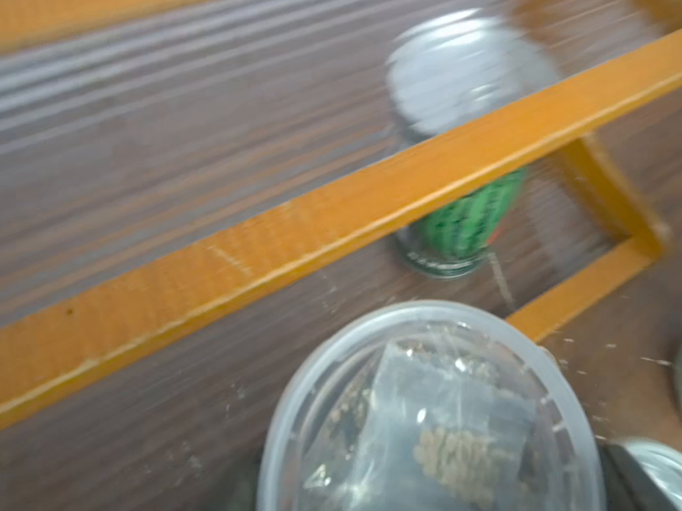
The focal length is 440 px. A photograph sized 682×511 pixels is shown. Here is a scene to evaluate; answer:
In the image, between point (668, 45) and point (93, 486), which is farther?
point (93, 486)

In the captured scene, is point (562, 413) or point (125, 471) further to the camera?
point (125, 471)

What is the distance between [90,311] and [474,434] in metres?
0.098

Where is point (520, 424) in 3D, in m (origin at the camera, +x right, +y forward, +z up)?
(0.035, 0.084, -0.031)

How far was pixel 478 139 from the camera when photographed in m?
0.143

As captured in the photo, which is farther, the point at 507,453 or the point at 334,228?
the point at 334,228

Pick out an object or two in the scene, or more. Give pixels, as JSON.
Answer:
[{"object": "lifted cup", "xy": [431, 445]}]

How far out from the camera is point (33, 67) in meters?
0.171

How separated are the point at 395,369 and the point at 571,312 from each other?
0.204 m

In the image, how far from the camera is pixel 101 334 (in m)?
0.123

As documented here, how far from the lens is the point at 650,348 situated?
261mm

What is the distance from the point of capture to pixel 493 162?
0.455 feet

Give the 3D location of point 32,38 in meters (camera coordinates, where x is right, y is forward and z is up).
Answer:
(-0.106, 0.173, 0.072)

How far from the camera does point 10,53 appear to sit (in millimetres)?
173

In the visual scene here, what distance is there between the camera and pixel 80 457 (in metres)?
0.264

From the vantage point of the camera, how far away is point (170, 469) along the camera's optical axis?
0.257 m

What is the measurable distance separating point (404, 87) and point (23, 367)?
0.135 m

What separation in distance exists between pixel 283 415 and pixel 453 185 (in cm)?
8.2
